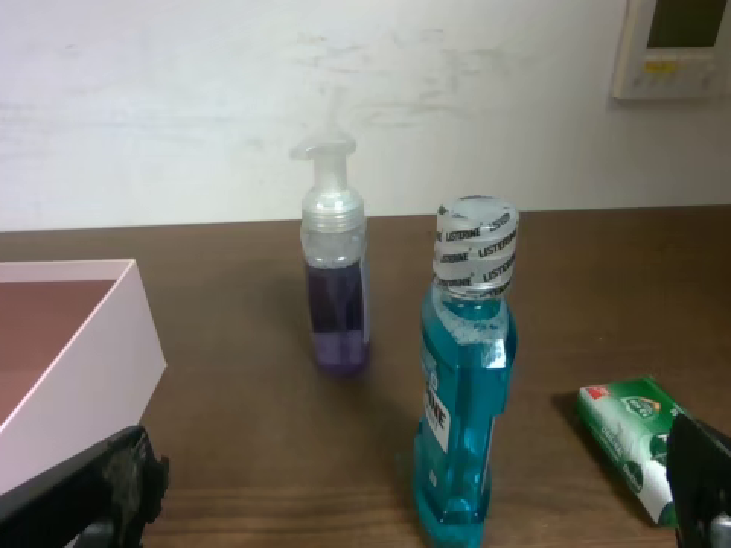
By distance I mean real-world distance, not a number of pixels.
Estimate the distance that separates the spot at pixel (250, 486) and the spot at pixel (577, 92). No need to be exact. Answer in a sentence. The spot at pixel (250, 486) and the spot at pixel (577, 92) are 54cm apart.
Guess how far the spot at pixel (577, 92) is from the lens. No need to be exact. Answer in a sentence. In camera coordinates, the spot at pixel (577, 92) has a depth of 57cm.
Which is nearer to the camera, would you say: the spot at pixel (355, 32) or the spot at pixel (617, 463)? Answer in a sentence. Between the spot at pixel (617, 463) and the spot at pixel (355, 32), the nearer to the camera turns out to be the spot at pixel (617, 463).
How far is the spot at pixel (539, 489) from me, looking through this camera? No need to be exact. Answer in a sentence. The z-distance from the camera to the spot at pixel (539, 489) is 28cm.
